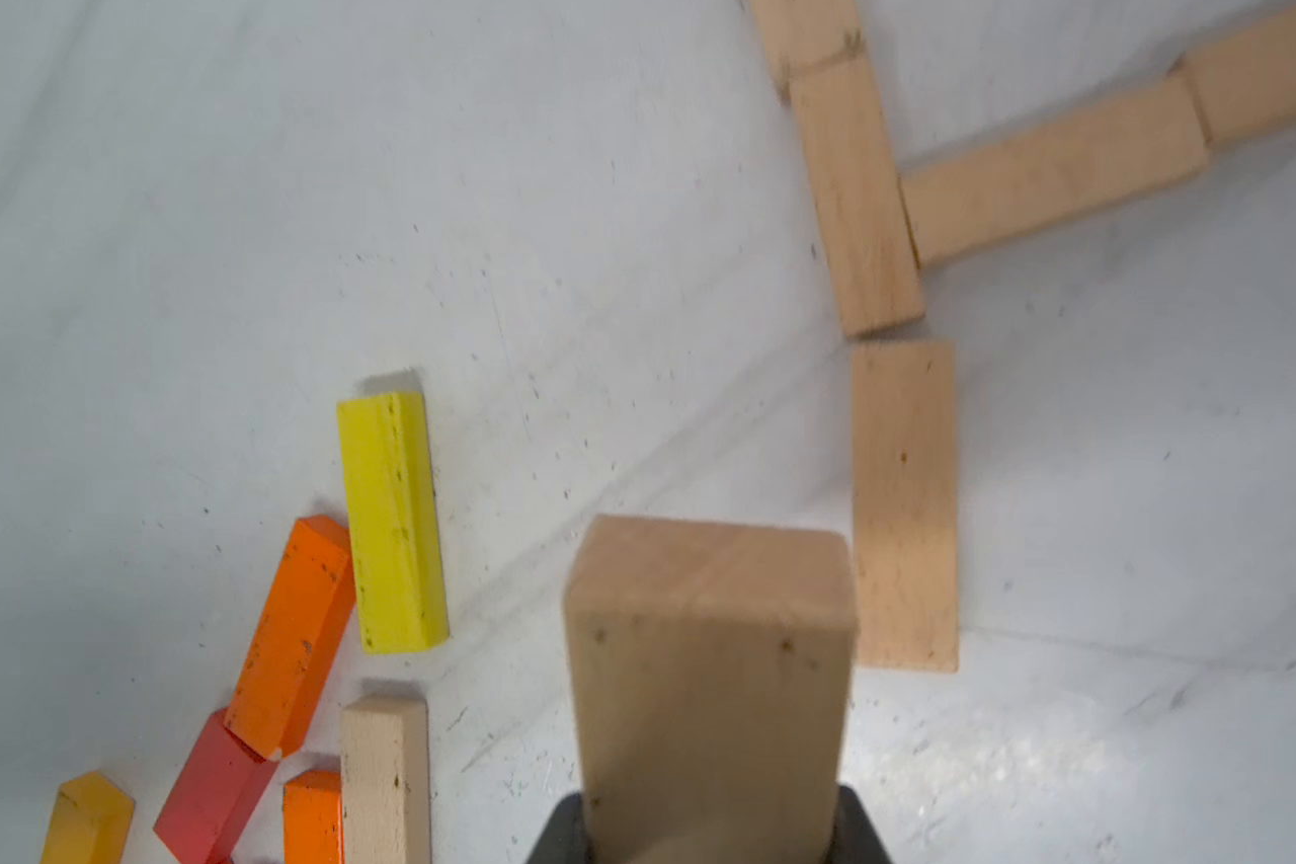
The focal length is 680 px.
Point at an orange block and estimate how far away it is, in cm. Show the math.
Position in the image: (311, 598)
Endpoints: (256, 751), (338, 523)
Size in pixels = sqrt((338 - 256)^2 + (751 - 523)^2) = 242 px
Physical size ≈ 9.2 cm
Distance from the camera = focal length * physical size / size in pixels = 680 * 9.2 / 242 = 25.9 cm
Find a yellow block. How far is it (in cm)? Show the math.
Position in the image: (385, 424)
Endpoints: (349, 528), (436, 518)
Size in pixels = sqrt((436 - 349)^2 + (528 - 518)^2) = 88 px
Physical size ≈ 3.3 cm
Distance from the camera = focal length * physical size / size in pixels = 680 * 3.3 / 88 = 25.5 cm
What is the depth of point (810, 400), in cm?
22.0
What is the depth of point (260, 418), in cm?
28.5
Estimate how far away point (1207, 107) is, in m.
0.18
